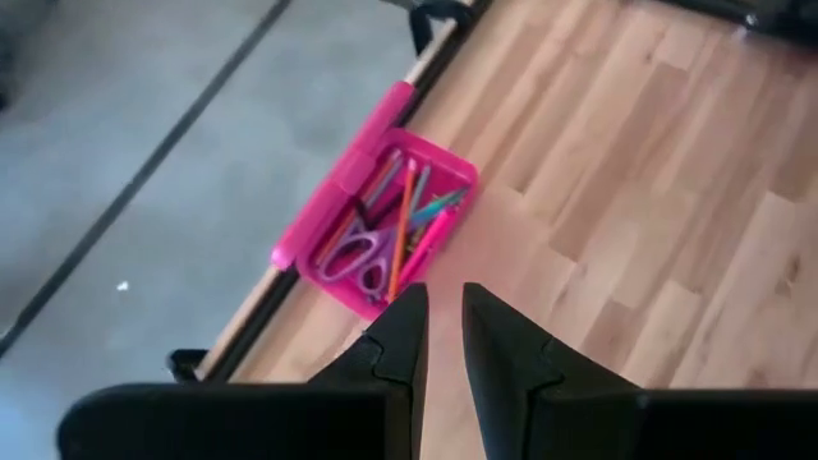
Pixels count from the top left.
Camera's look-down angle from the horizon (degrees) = 68
